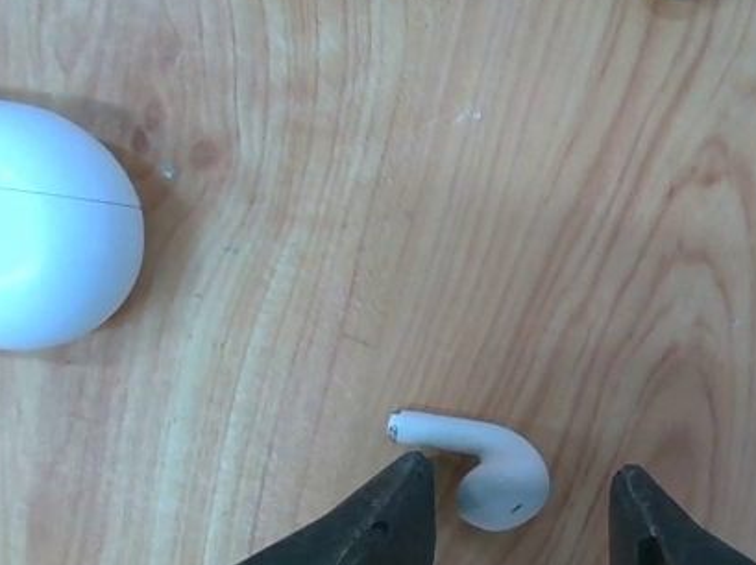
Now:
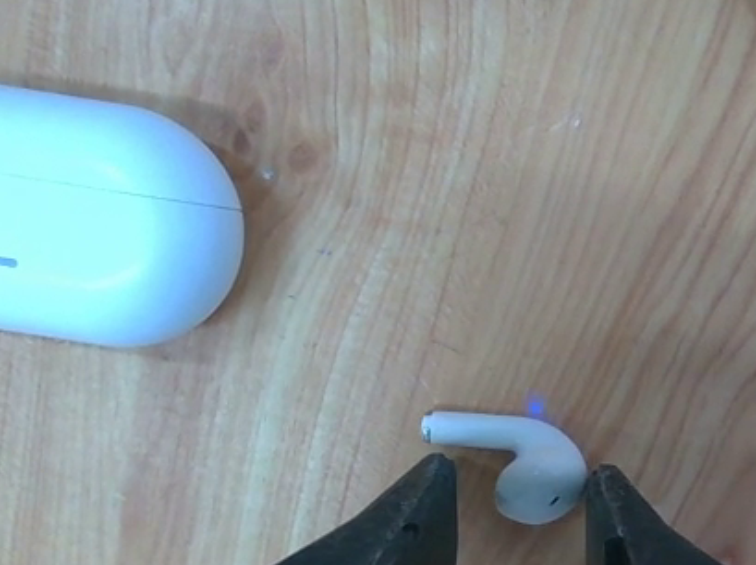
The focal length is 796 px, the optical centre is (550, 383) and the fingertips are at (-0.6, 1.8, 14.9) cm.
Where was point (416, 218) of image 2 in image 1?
[322, 213]
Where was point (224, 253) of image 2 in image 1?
[124, 251]
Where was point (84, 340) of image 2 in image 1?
out of view
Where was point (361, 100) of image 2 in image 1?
[261, 96]
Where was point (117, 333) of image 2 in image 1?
[12, 335]
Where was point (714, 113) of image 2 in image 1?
[612, 102]
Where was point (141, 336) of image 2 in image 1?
[39, 338]
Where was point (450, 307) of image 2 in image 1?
[359, 301]
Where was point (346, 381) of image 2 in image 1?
[257, 379]
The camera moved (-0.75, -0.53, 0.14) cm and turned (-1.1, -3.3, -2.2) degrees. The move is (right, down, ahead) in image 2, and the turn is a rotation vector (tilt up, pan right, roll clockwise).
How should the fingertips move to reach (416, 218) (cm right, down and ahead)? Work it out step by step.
Same point in image 1: (322, 213)
Lens distortion: small
Without the rotation = (322, 213) rotated by (1.1, 3.3, 2.2) degrees = (377, 192)
Disparity in x = 377 - 416 = -39 px
Pixels from centre = 377 - 550 = -173 px
Depth = (focal length * move right - pixels from centre * move ahead) / disparity = (796 * (-0.75) - (-173) * 0.14) / (-39) = (-597 - (-24.22)) / (-39) = -572.78 / (-39) = 14.7 cm
Right of the camera = (x - centre x) * depth / focal length = (416 - 550) * 14.7 / 796 = -2.5 cm
Down from the camera = (y - centre y) * depth / focal length = (218 - 383) * 14.7 / 796 = -3.0 cm
Offset = (right, down, depth) - fingertips = (-2.5, -3.0, 14.7) - (-0.6, 1.8, 14.9) = (-1.9, -4.8, -0.2) cm
Between the fingers? no
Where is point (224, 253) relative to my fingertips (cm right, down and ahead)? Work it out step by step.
Same point in image 1: (124, 251)
Lens distortion: small
Without the rotation = (124, 251) rotated by (1.1, 3.3, 2.2) degrees = (185, 224)
Disparity in x = 185 - 224 = -39 px
Pixels from centre = 185 - 550 = -365 px
Depth = (focal length * move right - pixels from centre * move ahead) / disparity = (796 * (-0.75) - (-365) * 0.14) / (-39) = (-597 - (-51.1)) / (-39) = -545.9 / (-39) = 14.0 cm
Right of the camera = (x - centre x) * depth / focal length = (224 - 550) * 14.0 / 796 = -5.7 cm
Down from the camera = (y - centre y) * depth / focal length = (253 - 383) * 14.0 / 796 = -2.3 cm
Offset = (right, down, depth) - fingertips = (-5.7, -2.3, 14.0) - (-0.6, 1.8, 14.9) = (-5.1, -4.1, -0.9) cm
Between the fingers? no
